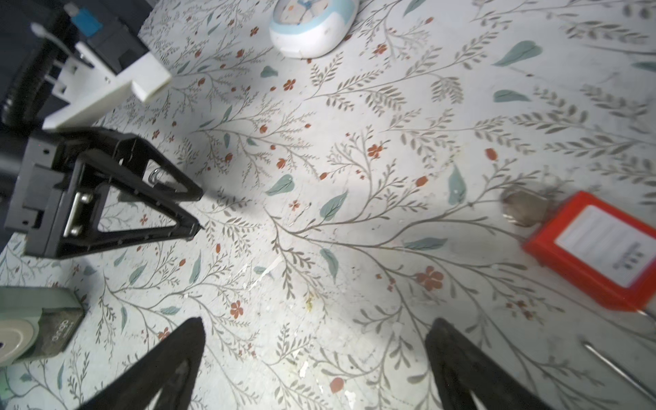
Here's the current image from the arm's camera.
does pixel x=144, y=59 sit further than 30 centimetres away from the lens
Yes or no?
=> no
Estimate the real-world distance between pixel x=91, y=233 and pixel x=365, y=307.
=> 19.1 centimetres
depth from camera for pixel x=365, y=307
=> 16.7 centimetres
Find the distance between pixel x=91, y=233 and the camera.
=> 15.1 centimetres
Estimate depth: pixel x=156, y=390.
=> 6.6 centimetres
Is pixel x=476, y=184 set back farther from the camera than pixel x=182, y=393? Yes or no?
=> yes
